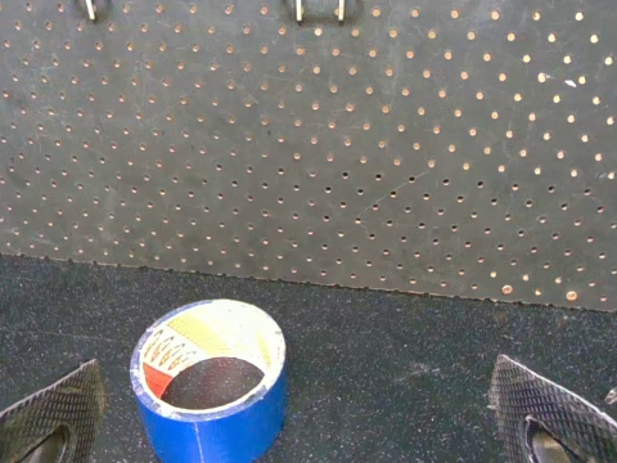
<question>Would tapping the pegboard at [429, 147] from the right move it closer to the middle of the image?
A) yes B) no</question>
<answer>A</answer>
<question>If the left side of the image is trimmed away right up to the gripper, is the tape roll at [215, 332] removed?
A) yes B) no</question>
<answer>A</answer>
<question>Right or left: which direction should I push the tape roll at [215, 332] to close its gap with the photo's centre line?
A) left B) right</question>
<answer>B</answer>
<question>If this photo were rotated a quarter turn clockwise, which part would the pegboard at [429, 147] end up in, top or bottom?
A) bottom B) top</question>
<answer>A</answer>
